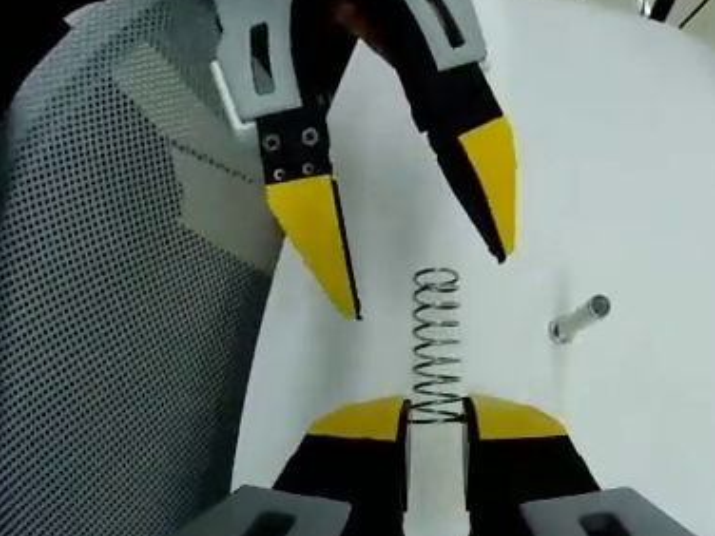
**Does the spot at pixel (676,236) lie beyond 600 mm of the camera? Return a boolean.**
False

**Next: the spot at pixel (594,470) or the spot at pixel (520,31), which is closer to the camera?**
spot at pixel (594,470)

**What is the distance between the camera and the spot at pixel (451,31)? (in mm) Leave out the unit.**
123

**Need to know if the spot at pixel (407,238) is further from the camera than the spot at pixel (316,202). Return a boolean.**
True

**How much distance separates the camera from the spot at pixel (453,21)? (in mm) Leave out the unit.**
120

**Please determine how far apart the spot at pixel (451,31) and the spot at pixel (316,202) are. (in mm) Leave out the unit.**
78

